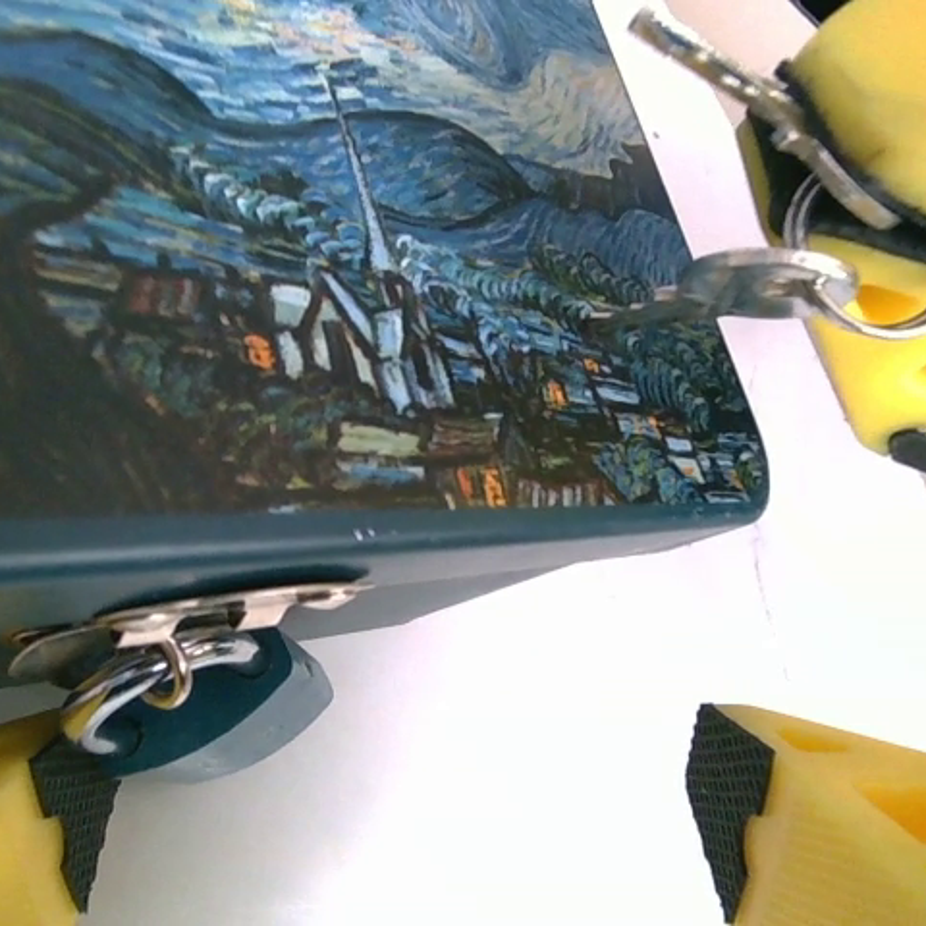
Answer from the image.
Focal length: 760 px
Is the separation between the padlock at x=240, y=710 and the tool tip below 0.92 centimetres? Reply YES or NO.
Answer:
NO
